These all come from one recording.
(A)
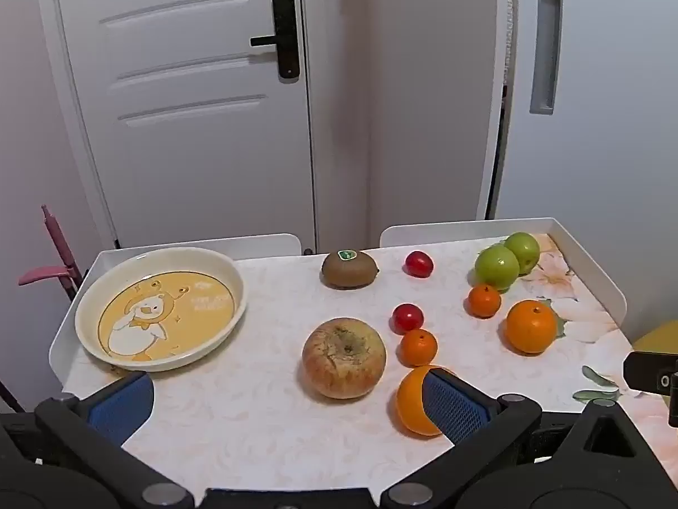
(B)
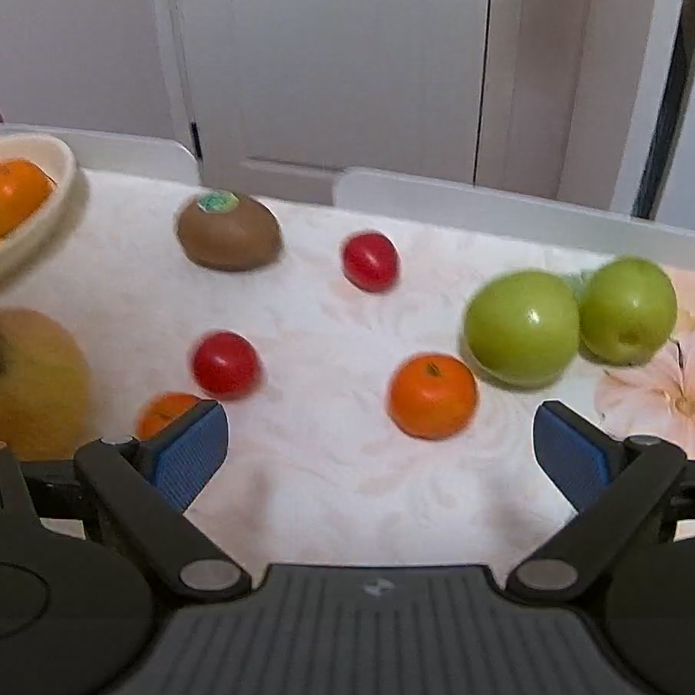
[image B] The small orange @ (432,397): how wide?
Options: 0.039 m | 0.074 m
0.039 m
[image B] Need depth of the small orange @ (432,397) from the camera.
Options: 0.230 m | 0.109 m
0.230 m
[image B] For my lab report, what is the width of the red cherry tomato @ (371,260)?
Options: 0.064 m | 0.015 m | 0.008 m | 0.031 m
0.031 m
